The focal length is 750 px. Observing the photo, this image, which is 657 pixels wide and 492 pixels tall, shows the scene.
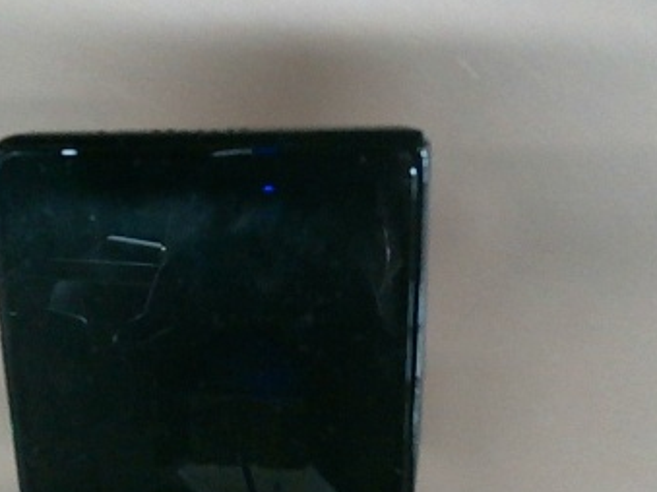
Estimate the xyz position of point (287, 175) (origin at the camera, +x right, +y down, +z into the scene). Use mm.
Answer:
(-6, -11, 115)

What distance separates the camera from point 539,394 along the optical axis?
224 millimetres

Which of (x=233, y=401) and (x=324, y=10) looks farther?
(x=324, y=10)

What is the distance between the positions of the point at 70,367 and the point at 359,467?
0.052 metres

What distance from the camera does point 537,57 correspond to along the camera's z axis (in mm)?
193

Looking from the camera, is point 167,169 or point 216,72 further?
point 216,72

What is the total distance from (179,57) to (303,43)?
0.104 feet

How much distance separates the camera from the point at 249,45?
19.0 centimetres

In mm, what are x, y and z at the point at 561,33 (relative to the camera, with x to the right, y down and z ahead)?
(57, -53, 192)

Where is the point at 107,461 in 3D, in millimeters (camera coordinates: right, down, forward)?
(-38, 37, 126)

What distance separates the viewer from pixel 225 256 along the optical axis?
11.7cm

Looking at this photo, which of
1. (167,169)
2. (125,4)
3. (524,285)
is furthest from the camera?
(524,285)

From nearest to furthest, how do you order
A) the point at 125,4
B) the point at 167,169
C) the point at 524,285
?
the point at 167,169, the point at 125,4, the point at 524,285

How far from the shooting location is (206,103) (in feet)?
0.636

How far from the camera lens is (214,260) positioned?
117 mm

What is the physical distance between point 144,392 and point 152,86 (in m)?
0.097

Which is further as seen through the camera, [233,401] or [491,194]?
[491,194]

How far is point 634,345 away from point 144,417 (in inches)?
6.01

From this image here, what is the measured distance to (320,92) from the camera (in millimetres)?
194

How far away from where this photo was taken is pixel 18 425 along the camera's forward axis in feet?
0.410

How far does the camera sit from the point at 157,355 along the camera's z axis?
0.397 ft

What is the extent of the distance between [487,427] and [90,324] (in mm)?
144

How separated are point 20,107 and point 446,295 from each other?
12.6 centimetres
